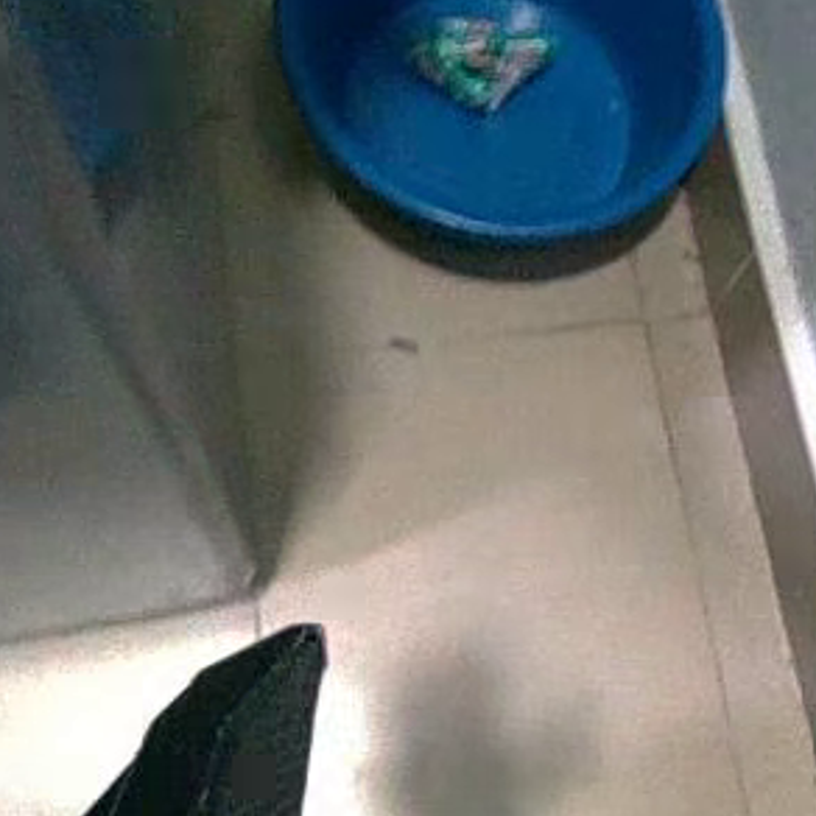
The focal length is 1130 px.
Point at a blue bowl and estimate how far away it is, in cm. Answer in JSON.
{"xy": [630, 90], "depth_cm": 81.5}
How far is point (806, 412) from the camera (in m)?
0.69
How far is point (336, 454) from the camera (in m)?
0.73
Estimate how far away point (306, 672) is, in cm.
10.4
